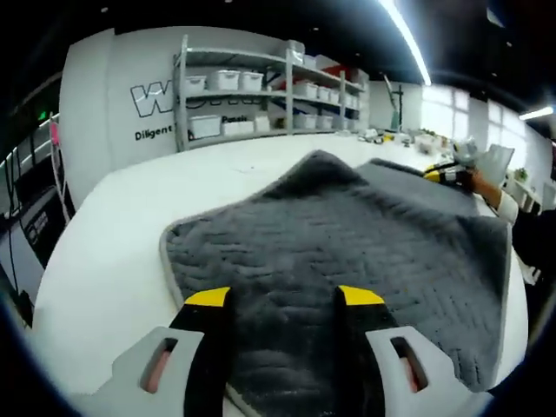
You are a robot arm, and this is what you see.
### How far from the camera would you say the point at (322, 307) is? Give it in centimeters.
10.6 cm

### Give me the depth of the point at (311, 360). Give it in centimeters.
7.3 cm

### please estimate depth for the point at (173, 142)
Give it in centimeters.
207.9 cm

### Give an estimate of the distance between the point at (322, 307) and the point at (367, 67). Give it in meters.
5.791 m

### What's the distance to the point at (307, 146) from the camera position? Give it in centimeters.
74.2 cm

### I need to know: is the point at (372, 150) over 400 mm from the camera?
Yes

